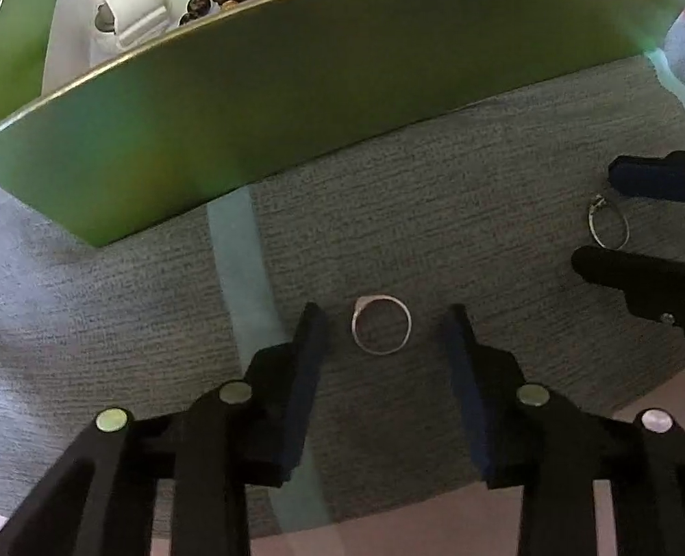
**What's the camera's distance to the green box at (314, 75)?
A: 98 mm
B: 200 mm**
A

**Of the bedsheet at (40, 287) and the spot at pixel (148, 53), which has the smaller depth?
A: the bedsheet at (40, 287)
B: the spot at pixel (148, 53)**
B

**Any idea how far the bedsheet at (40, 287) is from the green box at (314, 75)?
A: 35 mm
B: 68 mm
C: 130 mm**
C

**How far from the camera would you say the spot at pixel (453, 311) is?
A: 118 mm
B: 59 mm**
A

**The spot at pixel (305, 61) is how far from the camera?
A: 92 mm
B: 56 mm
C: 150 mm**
A

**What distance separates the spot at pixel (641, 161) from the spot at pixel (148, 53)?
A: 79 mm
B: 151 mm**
B

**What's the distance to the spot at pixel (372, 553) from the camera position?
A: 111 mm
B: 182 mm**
A

